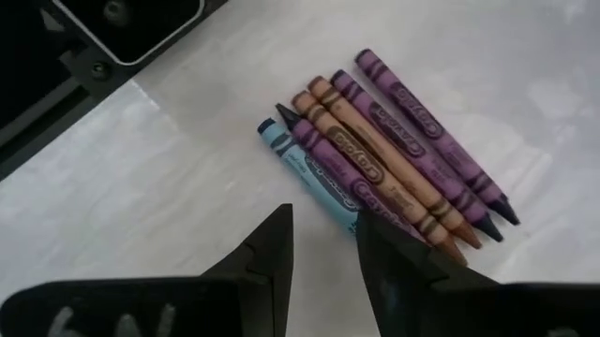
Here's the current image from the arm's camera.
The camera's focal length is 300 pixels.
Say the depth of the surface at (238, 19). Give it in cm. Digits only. 13.6
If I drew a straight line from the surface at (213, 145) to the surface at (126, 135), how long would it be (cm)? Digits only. 3.7
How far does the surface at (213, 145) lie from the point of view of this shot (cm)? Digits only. 12.6
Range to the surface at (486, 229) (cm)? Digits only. 11.7
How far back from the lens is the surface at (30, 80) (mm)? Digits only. 129
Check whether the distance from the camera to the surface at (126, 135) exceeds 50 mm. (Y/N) Y
